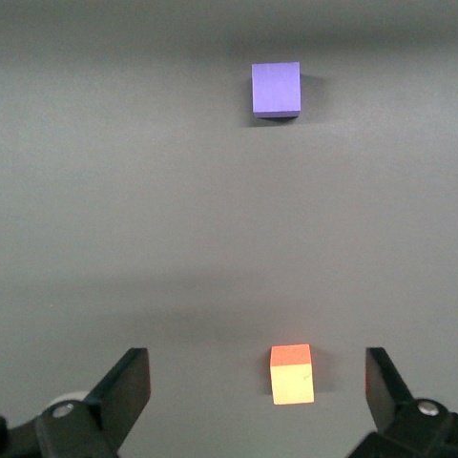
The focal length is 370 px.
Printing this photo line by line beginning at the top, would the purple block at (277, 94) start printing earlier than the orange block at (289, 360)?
yes

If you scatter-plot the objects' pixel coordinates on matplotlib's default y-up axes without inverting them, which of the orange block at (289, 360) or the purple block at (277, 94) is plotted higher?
the orange block

